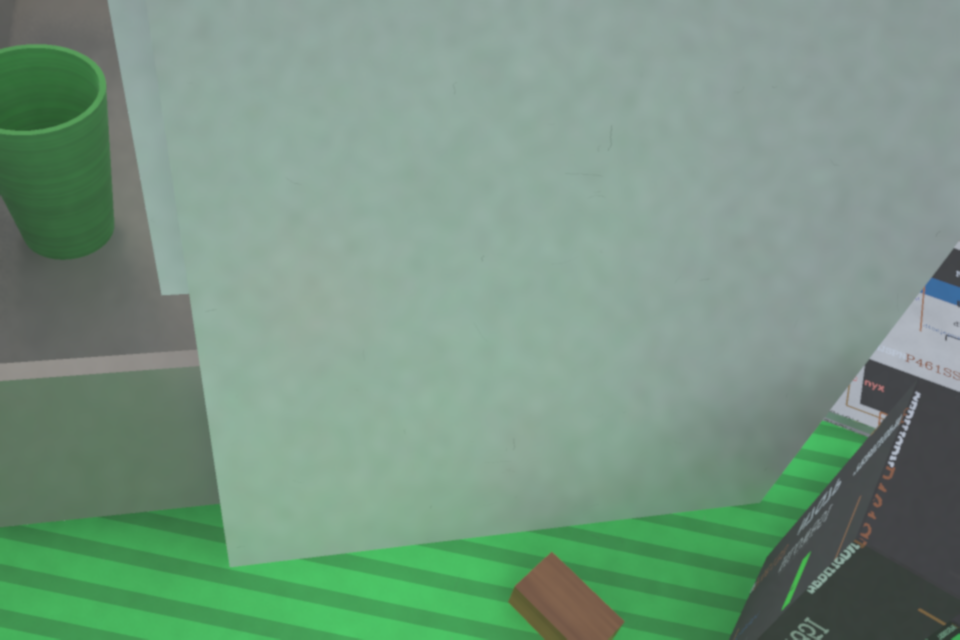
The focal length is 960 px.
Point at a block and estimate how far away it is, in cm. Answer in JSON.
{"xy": [563, 604], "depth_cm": 44.9}
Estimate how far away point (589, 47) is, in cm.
25.7
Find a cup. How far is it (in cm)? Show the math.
Location: (60, 159)
Endpoints: (47, 45), (60, 259)
Size in pixels = √((60 − 47)² + (259 − 45)²) = 214 px
Actual size ≈ 11.4 cm
Depth = focal length × actual size / size in pixels = 960 × 11.4 / 214 = 51.1 cm
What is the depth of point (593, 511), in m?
0.489
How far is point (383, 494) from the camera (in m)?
0.431
